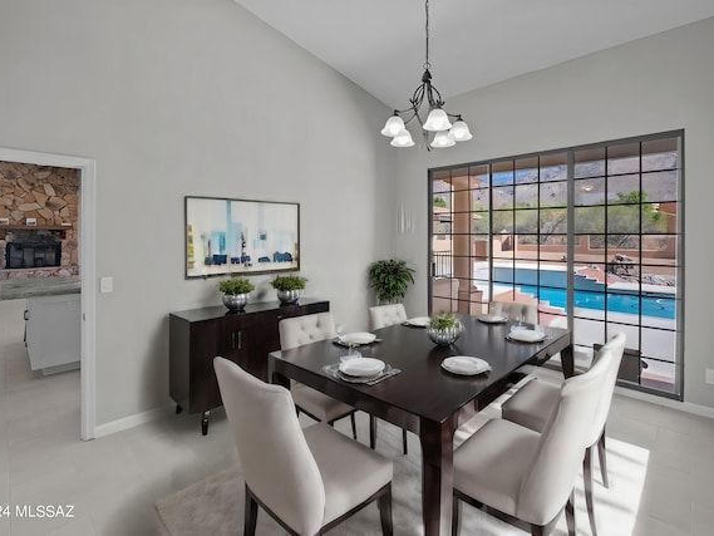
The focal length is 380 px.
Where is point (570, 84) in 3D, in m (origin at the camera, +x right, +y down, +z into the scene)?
(2.22, -1.90, 3.90)

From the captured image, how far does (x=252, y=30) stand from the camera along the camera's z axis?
3.89 meters

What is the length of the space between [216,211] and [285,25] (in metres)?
2.10

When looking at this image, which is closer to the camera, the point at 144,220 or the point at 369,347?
the point at 369,347

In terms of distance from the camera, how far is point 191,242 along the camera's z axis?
3522 mm

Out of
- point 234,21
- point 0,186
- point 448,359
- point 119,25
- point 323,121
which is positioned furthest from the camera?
point 0,186

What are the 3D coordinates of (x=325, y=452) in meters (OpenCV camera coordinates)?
(-0.15, 0.86, 1.79)

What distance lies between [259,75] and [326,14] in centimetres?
90

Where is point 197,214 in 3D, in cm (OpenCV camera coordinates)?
(-146, -50, 354)

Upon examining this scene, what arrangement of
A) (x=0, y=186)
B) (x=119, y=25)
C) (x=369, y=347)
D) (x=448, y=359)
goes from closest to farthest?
(x=448, y=359) < (x=369, y=347) < (x=119, y=25) < (x=0, y=186)

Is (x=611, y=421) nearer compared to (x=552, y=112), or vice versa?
(x=611, y=421)

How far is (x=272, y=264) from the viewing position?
4.15 meters

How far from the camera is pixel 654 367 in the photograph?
367cm

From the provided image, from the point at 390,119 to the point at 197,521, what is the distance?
268 cm

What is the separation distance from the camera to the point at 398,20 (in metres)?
3.67

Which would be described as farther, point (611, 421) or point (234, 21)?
point (234, 21)

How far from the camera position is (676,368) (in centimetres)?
341

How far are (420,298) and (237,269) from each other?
2636mm

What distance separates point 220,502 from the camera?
2.19m

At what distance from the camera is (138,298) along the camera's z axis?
324 cm

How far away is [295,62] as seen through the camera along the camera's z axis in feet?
14.0

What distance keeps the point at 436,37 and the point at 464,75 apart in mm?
768

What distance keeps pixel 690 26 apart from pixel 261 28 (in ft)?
12.9
